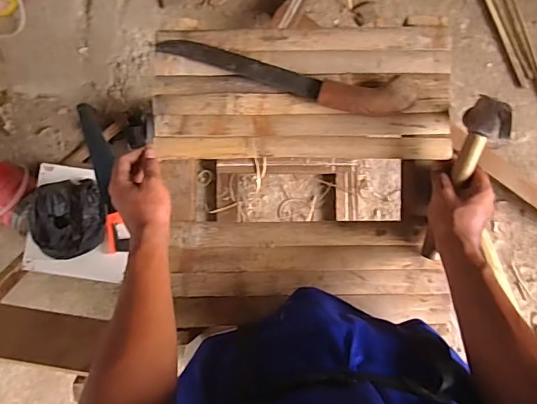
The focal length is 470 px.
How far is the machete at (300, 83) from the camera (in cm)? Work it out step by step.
Endpoints: (154, 49), (417, 97)
True size ≈ 36.5 cm
Size in the image = sqrt((417 - 154)^2 + (97 - 49)^2) = 267 px
Distance from the camera = focal length * true size / size in the image = 470 * 36.5 / 267 = 64.3 cm
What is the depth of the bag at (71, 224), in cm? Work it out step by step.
Endpoints: (67, 180), (67, 259)
True size ≈ 19.5 cm
Size in the image = 259 - 180 = 79 px
Distance from the camera = focal length * true size / size in the image = 470 * 19.5 / 79 = 116.0 cm
